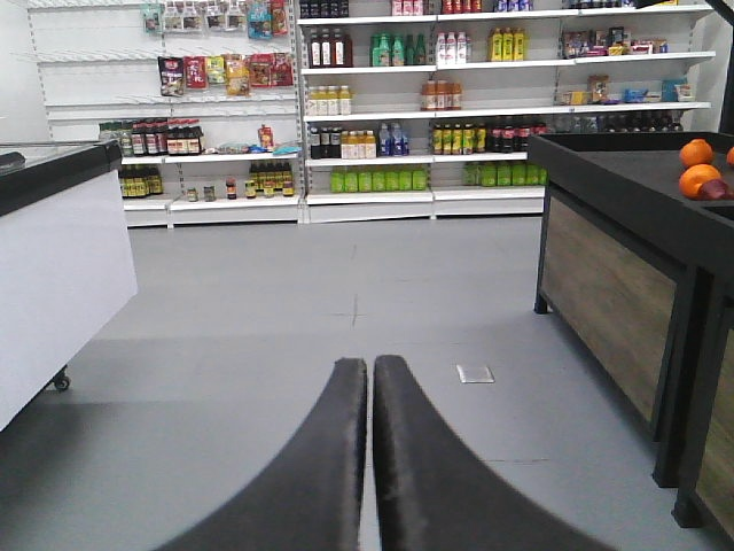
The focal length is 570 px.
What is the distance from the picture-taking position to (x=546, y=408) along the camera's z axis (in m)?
1.771

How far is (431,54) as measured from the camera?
3909 millimetres

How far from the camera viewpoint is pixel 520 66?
148.45 inches

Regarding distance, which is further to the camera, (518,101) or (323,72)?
(518,101)

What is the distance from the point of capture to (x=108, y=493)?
149.0 centimetres

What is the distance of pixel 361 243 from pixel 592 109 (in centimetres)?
182.3

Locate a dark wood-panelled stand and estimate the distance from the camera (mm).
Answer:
[619,265], 1616 mm

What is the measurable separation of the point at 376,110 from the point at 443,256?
4.654ft

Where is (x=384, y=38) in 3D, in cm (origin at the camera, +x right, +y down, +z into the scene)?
(13.3, -140.5, 367.8)

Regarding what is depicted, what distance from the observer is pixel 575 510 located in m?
1.374

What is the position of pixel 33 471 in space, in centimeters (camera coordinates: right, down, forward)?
(-91.4, 59.6, 158.8)

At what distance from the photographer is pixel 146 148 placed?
3927 millimetres

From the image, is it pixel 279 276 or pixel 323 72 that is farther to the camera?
pixel 323 72

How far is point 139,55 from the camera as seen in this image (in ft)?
12.931

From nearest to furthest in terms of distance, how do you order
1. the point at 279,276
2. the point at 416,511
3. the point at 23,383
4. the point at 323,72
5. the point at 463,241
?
1. the point at 416,511
2. the point at 23,383
3. the point at 279,276
4. the point at 463,241
5. the point at 323,72

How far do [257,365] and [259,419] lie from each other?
35.1cm

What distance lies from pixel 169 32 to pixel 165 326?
2.380 meters

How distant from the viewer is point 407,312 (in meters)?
2.486
